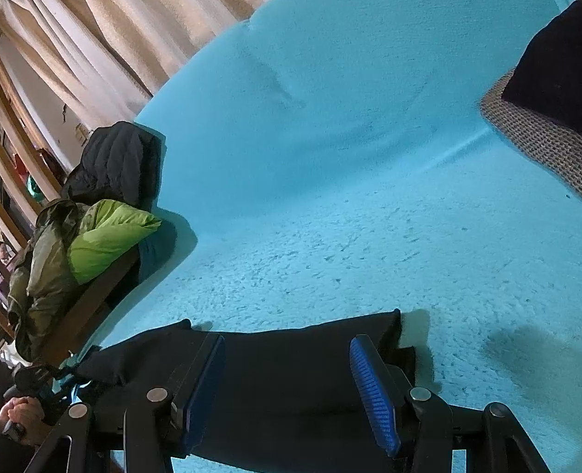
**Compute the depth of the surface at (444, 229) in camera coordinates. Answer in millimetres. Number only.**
314

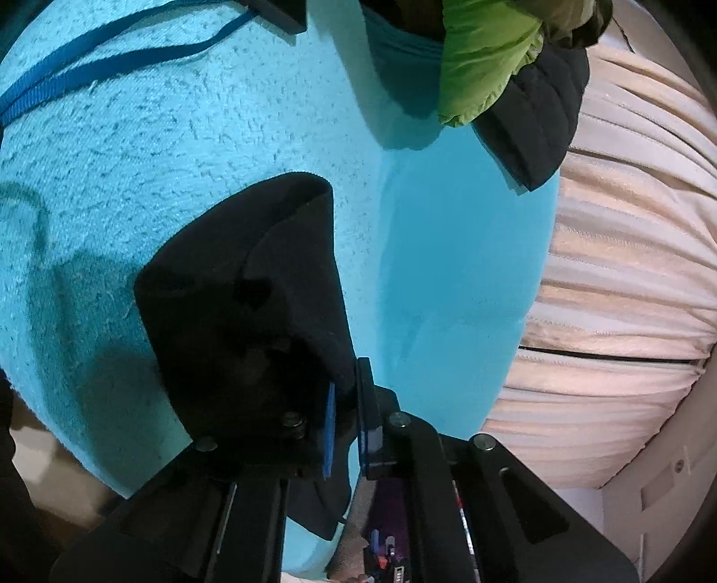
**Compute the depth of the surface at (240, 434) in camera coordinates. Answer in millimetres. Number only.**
70

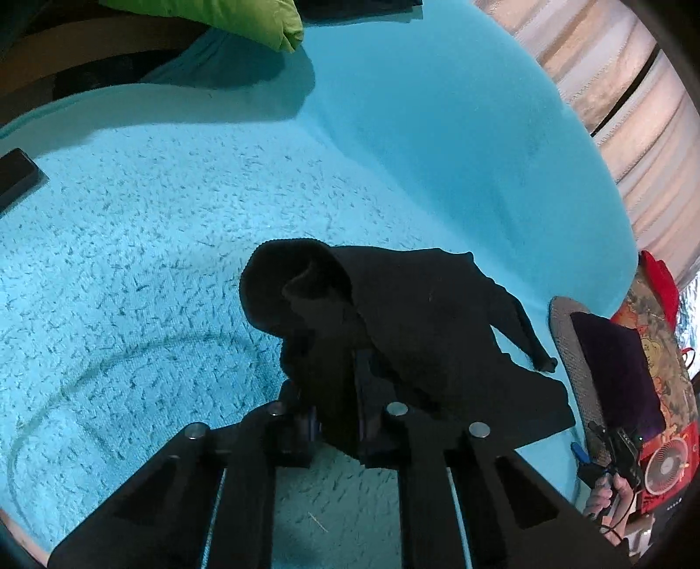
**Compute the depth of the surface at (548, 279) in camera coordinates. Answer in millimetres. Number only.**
553

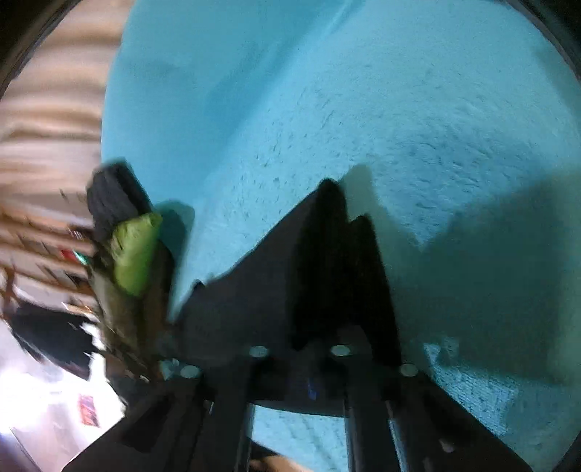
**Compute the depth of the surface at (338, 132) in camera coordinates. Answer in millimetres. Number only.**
192

